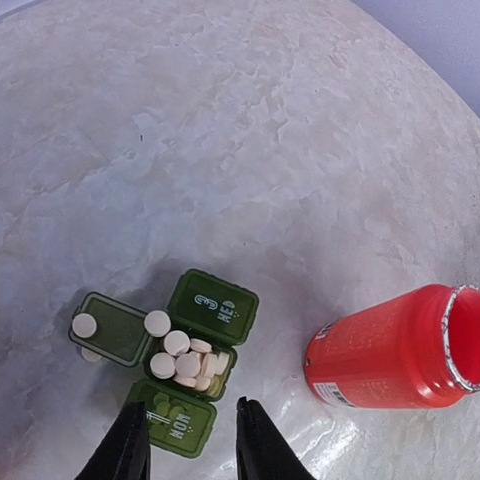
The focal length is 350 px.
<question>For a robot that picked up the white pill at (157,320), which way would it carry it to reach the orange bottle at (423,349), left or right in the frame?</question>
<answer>right</answer>
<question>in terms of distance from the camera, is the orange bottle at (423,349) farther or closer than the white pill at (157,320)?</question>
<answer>closer</answer>
